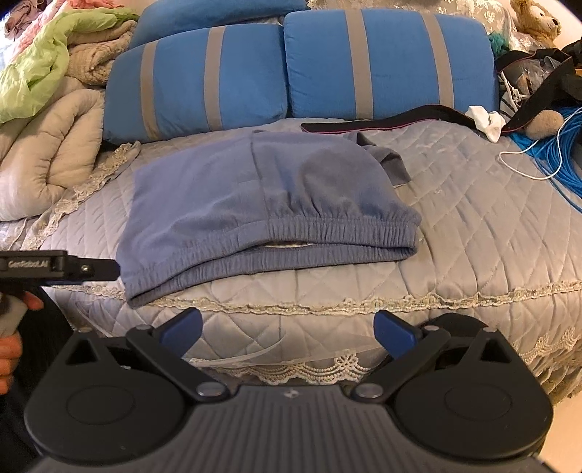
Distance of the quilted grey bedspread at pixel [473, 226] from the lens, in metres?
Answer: ~0.270 m
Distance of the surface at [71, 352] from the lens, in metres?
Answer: ~0.059 m
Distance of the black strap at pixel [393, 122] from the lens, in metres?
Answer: ~0.546 m
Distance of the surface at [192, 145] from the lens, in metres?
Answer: ~0.622 m
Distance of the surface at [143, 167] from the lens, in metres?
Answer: ~0.406 m
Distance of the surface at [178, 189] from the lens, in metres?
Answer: ~0.353 m
